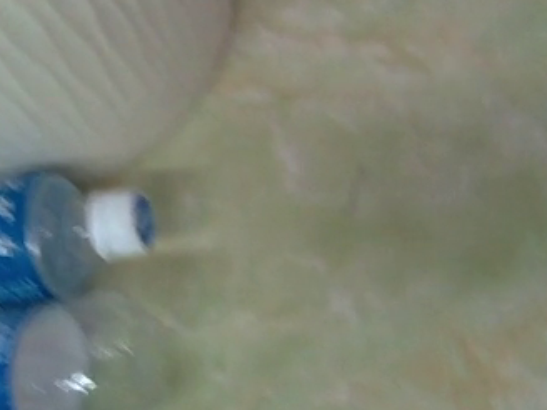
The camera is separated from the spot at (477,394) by 27.0 cm.
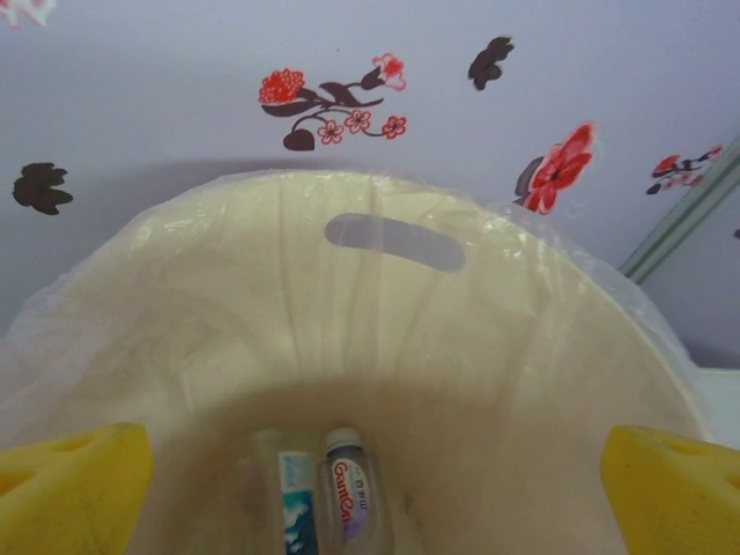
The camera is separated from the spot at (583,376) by 24.2 cm.
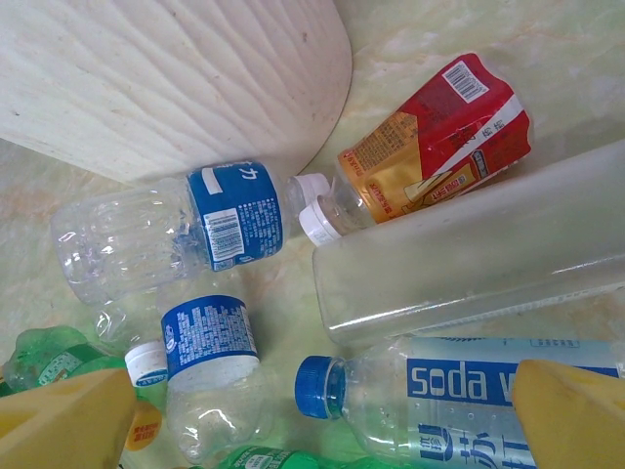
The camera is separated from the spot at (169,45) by 17.2 cm.
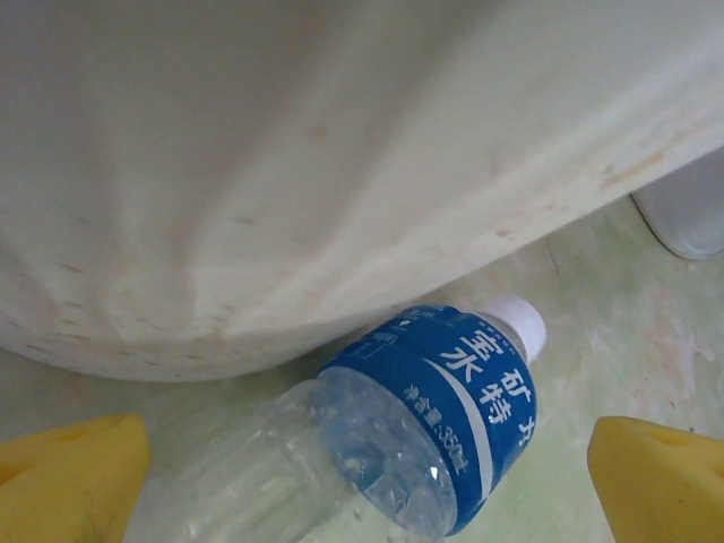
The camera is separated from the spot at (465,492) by 11.6 cm.
